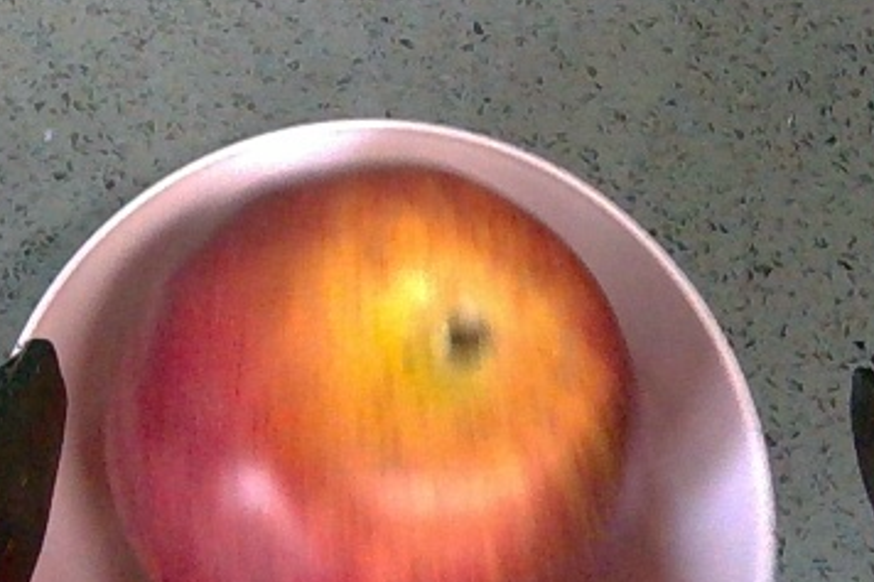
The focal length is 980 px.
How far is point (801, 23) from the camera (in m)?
0.241
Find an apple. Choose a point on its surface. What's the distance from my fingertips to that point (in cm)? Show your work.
Where the fingertips would meet: pixel (445, 383), depth: about 10.2 cm
Apple: pixel (369, 406), depth: about 11.8 cm
Forward = object depth - fingertip depth = 11.8 - 10.2 = 1.6 cm
Right of the fingertips: about -0.8 cm
Down from the fingertips: about 0.6 cm
Total distance = sqrt(forward^2 + right^2 + down^2) = sqrt(1.6^2 + (-0.8)^2 + 0.6^2) = 1.9 cm
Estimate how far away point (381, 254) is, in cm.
12.8
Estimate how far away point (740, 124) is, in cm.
22.9
